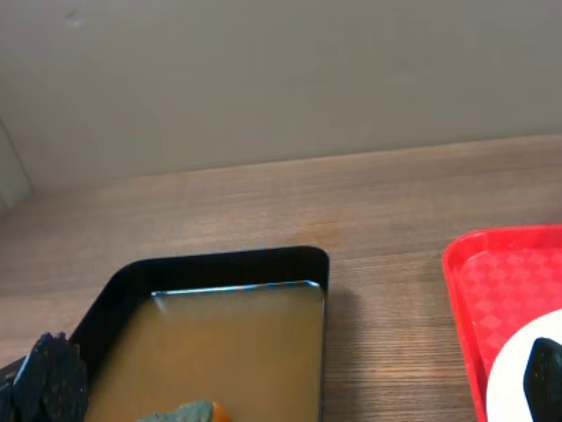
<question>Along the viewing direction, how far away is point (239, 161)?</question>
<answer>25.7 in</answer>
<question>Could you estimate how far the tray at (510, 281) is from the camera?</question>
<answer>13.4 in</answer>
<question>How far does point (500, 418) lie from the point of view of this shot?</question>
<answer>9.1 in</answer>
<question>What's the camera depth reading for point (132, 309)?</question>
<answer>15.5 in</answer>
